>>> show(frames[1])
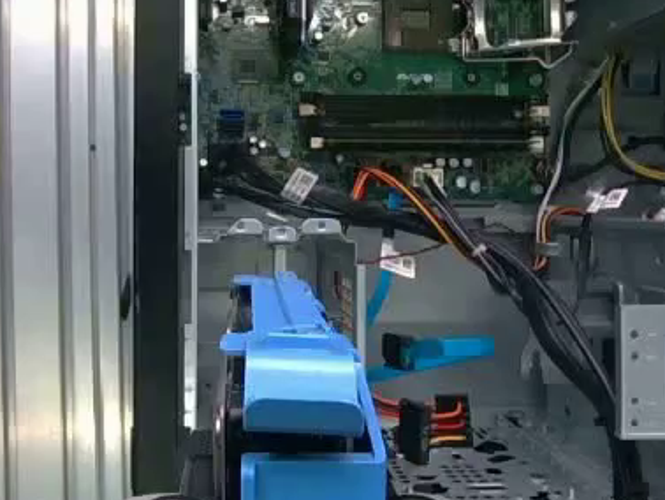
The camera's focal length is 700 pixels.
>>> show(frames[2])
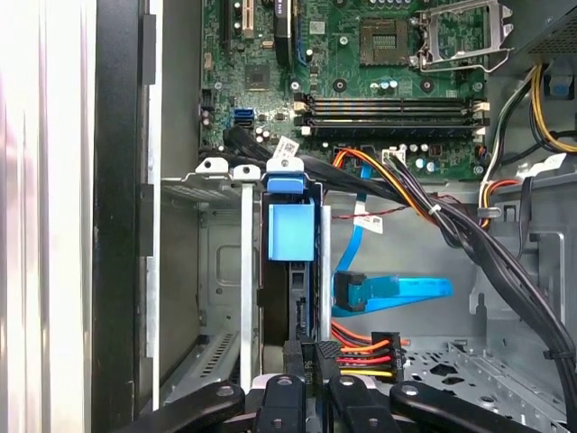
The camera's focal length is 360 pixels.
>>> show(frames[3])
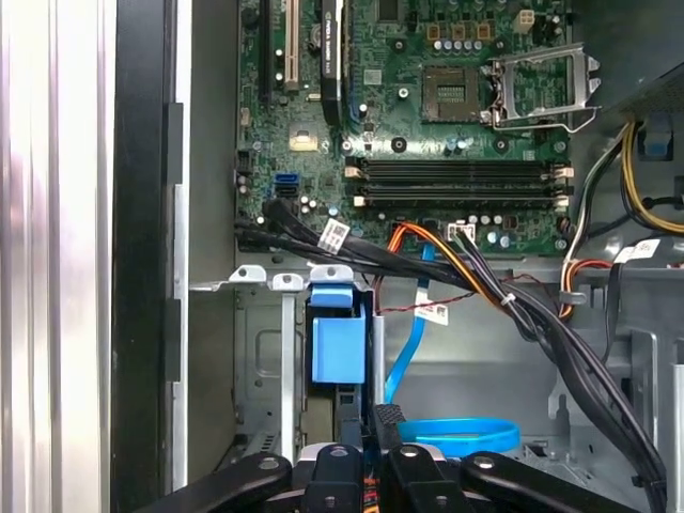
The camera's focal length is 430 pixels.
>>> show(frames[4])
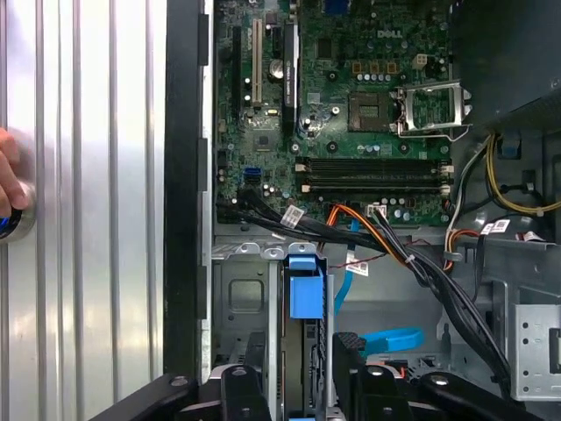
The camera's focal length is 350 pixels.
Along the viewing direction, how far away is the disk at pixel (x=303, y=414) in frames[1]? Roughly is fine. 107 mm
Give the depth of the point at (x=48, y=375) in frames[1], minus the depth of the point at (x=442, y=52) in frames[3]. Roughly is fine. 141 mm
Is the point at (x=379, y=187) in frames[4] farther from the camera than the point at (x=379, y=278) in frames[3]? yes
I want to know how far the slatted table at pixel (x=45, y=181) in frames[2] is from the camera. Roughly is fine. 331 mm
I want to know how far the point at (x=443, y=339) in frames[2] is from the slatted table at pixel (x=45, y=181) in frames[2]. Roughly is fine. 392 mm
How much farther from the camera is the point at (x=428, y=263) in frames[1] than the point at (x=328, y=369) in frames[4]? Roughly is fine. 266 mm
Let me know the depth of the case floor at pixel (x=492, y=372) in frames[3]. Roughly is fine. 326 mm
